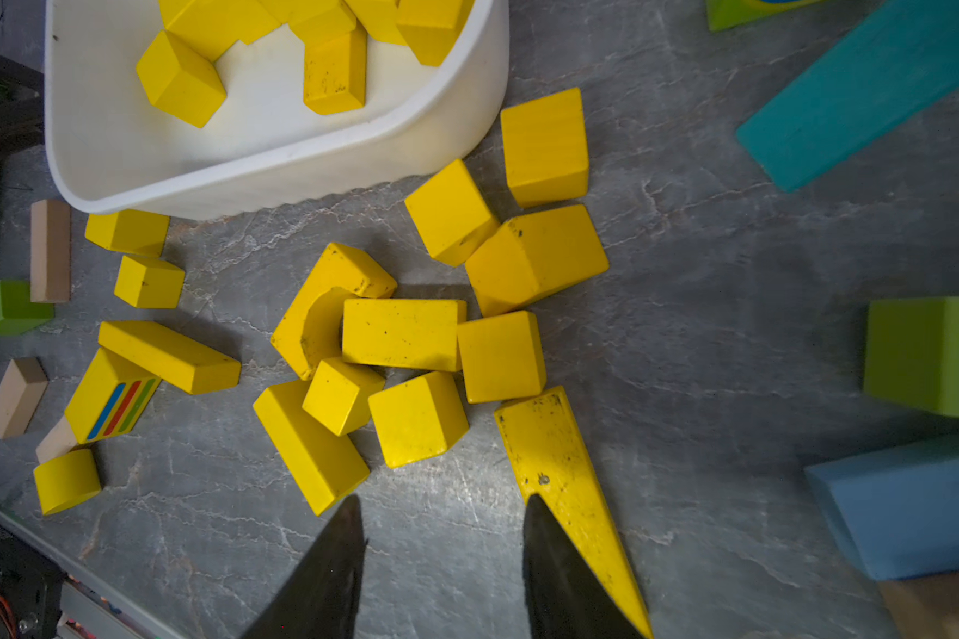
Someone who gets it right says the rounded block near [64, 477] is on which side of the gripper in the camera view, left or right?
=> Left.
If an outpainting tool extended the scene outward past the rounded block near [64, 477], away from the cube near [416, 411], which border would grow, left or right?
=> Left.
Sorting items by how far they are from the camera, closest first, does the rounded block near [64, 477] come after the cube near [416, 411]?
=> Yes.
